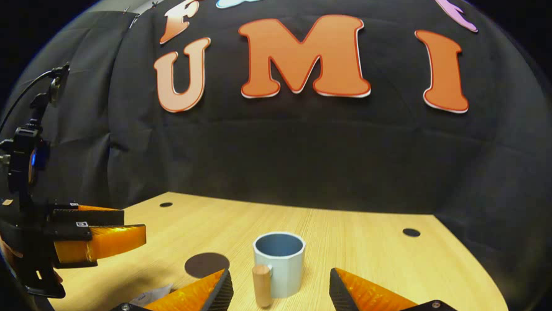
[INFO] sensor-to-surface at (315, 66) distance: 52.0 centimetres
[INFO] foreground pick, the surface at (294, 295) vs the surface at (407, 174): the surface at (294, 295)
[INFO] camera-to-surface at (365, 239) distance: 41.1 centimetres
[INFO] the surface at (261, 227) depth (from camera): 49.9 centimetres
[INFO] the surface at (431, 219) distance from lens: 47.4 centimetres
